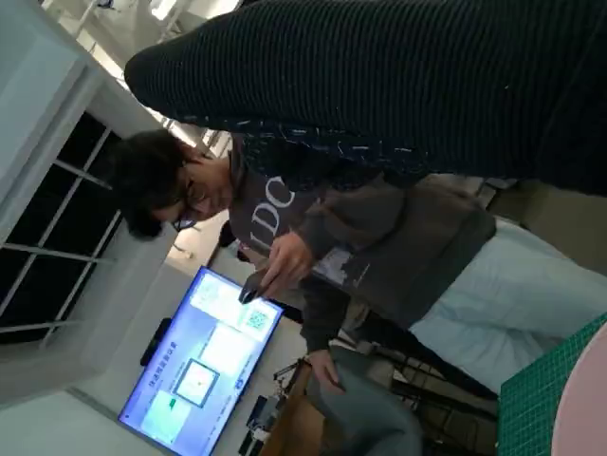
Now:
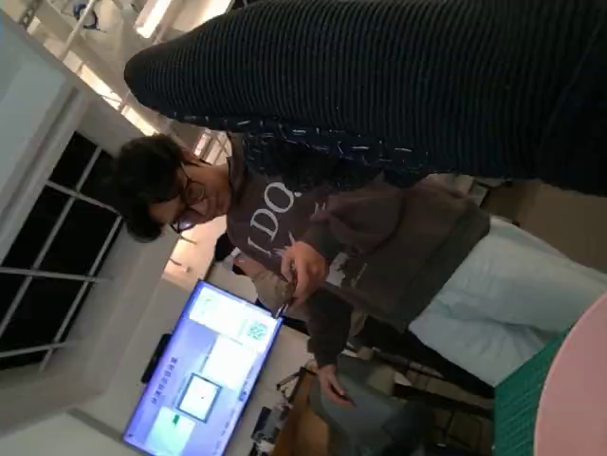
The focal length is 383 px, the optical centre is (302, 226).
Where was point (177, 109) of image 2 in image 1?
on the gripper
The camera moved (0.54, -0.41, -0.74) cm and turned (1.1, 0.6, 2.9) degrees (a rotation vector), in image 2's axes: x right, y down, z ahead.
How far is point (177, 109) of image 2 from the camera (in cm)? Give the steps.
Same point in image 1: it moves with the camera, so can't triangulate
Estimated depth ≈ 9.6 cm
